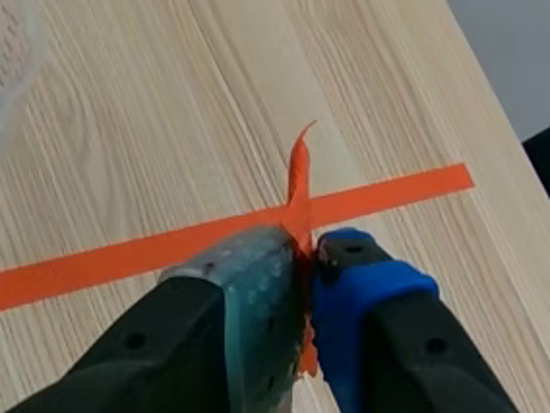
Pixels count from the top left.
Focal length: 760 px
<question>I want to know how far the surface at (502, 99) is from the camera.</question>
<answer>1.235 metres</answer>
<question>is the surface at (320, 57) more distant from the lens than the surface at (128, 247)</question>
<answer>yes</answer>
<question>How far does the surface at (320, 57) sit from the surface at (128, 247)?</question>
<answer>0.198 metres</answer>
<question>Distance of the surface at (465, 138) from the lens?</question>
<answer>0.544 metres</answer>
